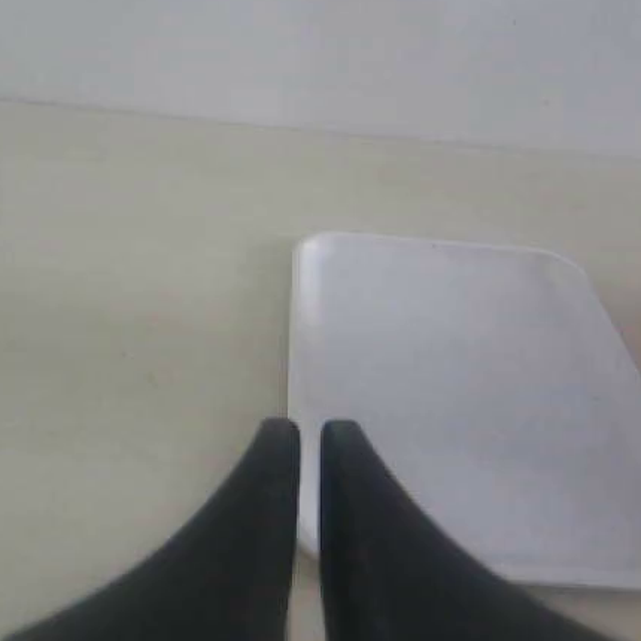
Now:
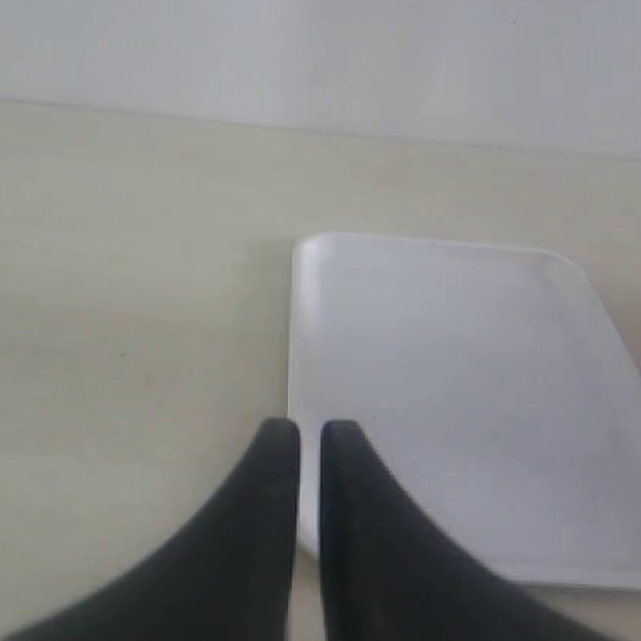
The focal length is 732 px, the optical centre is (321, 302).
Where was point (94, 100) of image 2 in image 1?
[95, 101]
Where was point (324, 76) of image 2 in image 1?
[324, 77]
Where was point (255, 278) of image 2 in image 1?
[255, 278]
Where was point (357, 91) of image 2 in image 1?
[357, 92]
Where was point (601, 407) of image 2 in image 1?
[601, 407]
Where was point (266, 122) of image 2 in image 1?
[266, 123]
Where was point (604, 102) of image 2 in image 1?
[605, 102]
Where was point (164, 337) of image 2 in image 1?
[165, 338]
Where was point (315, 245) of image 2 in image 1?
[315, 245]
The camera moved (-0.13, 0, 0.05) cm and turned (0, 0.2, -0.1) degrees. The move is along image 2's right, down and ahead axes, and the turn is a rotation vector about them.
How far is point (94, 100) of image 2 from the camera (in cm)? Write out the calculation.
Match in image 1: (95, 101)
Lens distortion: small
Without the rotation = (95, 101) rotated by (0, -0.2, 0.1) degrees = (93, 100)
Shift in x = 93 - 94 = -1 px, too small to triangulate
Depth by eye ~ 66.2 cm
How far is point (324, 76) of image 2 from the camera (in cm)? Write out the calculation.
Match in image 1: (324, 77)
Lens distortion: small
Without the rotation = (324, 77) rotated by (0, -0.2, 0.1) degrees = (322, 77)
Shift in x = 322 - 324 = -2 px, too small to triangulate
Depth by eye ~ 64.4 cm
